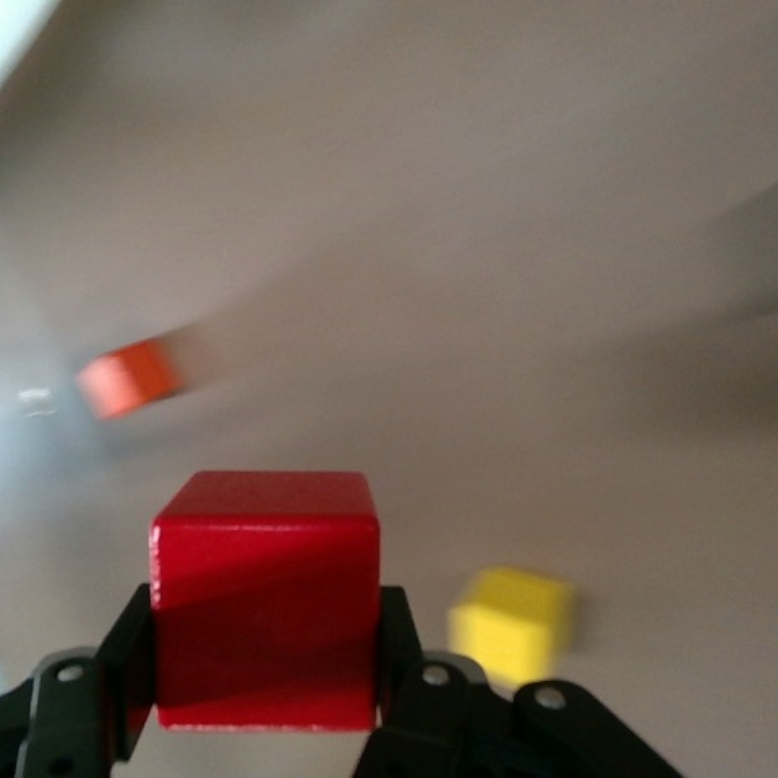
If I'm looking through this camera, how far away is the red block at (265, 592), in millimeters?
135 millimeters
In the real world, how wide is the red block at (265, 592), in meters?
0.050 meters
